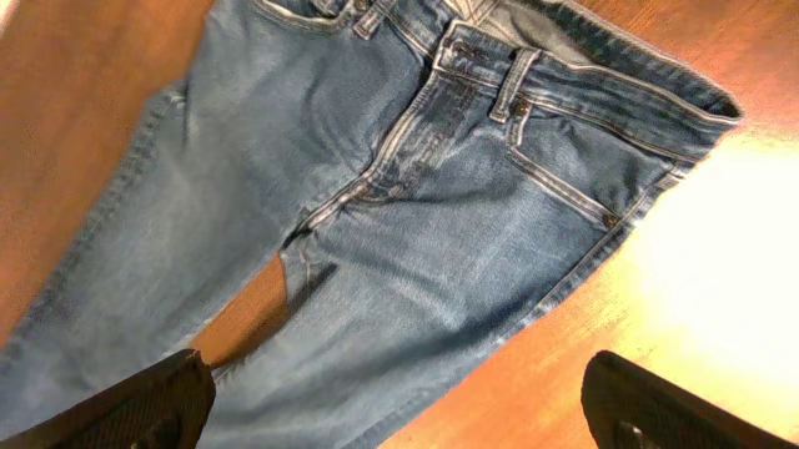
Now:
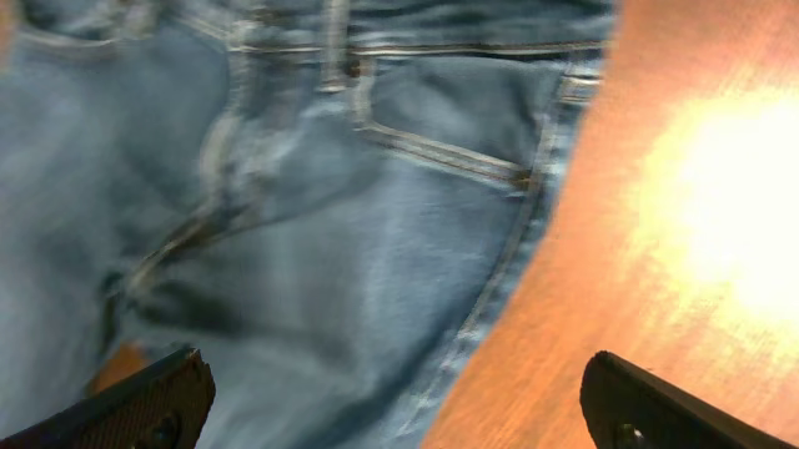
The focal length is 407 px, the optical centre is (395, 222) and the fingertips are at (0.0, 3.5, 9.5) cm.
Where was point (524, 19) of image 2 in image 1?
[656, 128]
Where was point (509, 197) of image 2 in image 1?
[598, 229]
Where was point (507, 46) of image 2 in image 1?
[637, 139]
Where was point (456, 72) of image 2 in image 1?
[590, 137]
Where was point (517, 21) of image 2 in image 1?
[650, 128]
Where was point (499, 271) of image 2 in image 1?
[575, 272]
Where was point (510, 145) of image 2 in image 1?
[610, 197]
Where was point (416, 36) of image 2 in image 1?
[573, 102]
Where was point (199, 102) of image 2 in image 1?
[390, 96]
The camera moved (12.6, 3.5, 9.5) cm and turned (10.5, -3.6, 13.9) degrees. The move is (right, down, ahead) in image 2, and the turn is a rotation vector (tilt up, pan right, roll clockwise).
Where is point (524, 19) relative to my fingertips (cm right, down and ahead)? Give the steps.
In image 1: (656, 128)
Lens distortion: small
With the camera's turn undone = (656, 128) rotated by (-10.5, 3.6, -13.9) degrees = (660, 139)
Shift in x = 660 - 524 = 136 px
Pixels from centre = 660 - 395 = 265 px
Depth = (focal length * move right - pixels from centre * move ahead) / shift = (407 * 12.6 - 265 * 9.5) / 136 = (5128.2 - 2517.5) / 136 = 2610.7 / 136 = 19.2 cm
Right of the camera: about 6.2 cm
Down from the camera: about -9.7 cm
From the fingertips = (right, down, depth) - fingertips = (6.2, -9.7, 19.2) - (0.0, 3.5, 9.5) = (6.2, -13.2, 9.7) cm
If I closed now, would that point be between the fingertips? no
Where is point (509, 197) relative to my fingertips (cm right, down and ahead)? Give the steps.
In image 1: (598, 229)
Lens distortion: small
With the camera's turn undone = (598, 229) rotated by (-10.5, 3.6, -13.9) degrees = (638, 251)
Shift in x = 638 - 509 = 129 px
Pixels from centre = 638 - 395 = 243 px
Depth = (focal length * move right - pixels from centre * move ahead) / shift = (407 * 12.6 - 243 * 9.5) / 129 = (5128.2 - 2308.5) / 129 = 2819.7 / 129 = 21.9 cm
Right of the camera = (x - centre x) * depth / focal length = (509 - 395) * 21.9 / 407 = 6.1 cm
Down from the camera = (y - centre y) * depth / focal length = (197 - 222) * 21.9 / 407 = -1.3 cm
From the fingertips = (right, down, depth) - fingertips = (6.1, -1.3, 21.9) - (0.0, 3.5, 9.5) = (6.1, -4.8, 12.4) cm
If I closed now, would that point be between the fingertips? no
